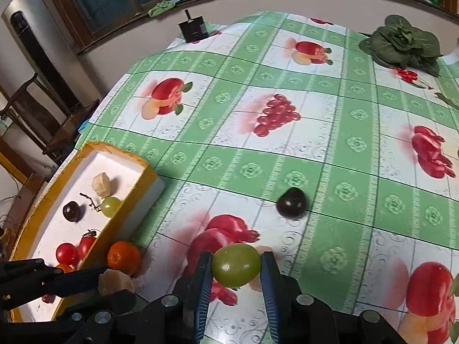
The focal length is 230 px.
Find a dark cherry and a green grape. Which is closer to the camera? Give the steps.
Dark cherry: at (293, 203), depth ≈ 18.6 cm
Green grape: at (236, 262), depth ≈ 11.1 cm
Depths: 11.1 < 18.6
Answer: green grape
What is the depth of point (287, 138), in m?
0.251
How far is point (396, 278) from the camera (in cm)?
14.6
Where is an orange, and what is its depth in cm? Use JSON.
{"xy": [124, 258], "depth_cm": 19.1}
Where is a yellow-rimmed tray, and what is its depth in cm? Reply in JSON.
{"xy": [136, 184], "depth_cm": 21.3}
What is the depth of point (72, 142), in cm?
112.2
